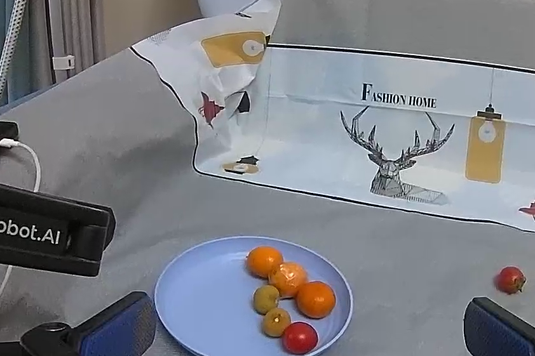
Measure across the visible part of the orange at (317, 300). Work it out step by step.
True size ≈ 3.9 cm
Edge pixels: (298, 290), (332, 308)
Size in pixels = √((332 − 298)² + (308 − 290)²) = 38 px
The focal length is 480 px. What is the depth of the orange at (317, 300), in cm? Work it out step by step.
Depth = focal length × true size ÷ size in pixels = 480 × 3.9 ÷ 38 = 49.3 cm
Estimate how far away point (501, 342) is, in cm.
10.5
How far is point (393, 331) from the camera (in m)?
0.458
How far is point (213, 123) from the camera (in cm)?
76.5
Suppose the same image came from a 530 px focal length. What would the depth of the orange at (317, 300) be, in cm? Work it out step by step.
Depth = focal length × true size ÷ size in pixels = 530 × 3.9 ÷ 38 = 54.4 cm
